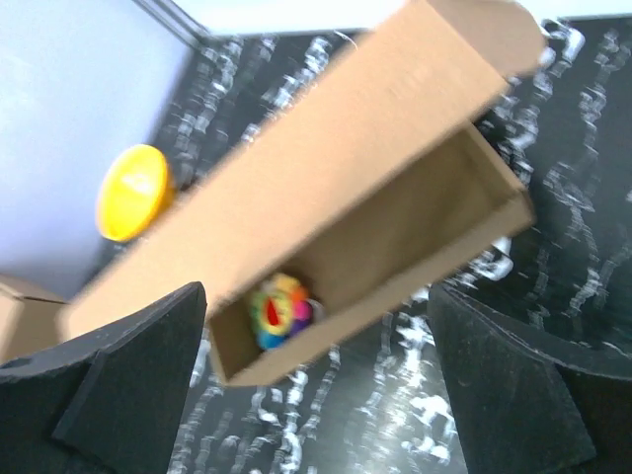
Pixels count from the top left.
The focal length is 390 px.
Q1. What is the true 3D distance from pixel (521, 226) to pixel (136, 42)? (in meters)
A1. Around 0.588 meters, point to point.

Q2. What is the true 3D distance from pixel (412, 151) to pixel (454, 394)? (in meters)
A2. Around 0.090 meters, point to point.

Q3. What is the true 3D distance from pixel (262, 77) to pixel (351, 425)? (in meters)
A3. Around 0.406 meters, point to point.

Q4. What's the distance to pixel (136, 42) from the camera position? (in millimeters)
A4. It's roughly 573 millimeters from the lens.

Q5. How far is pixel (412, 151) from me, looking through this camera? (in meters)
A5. It's 0.153 meters away.

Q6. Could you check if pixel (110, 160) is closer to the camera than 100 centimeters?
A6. yes

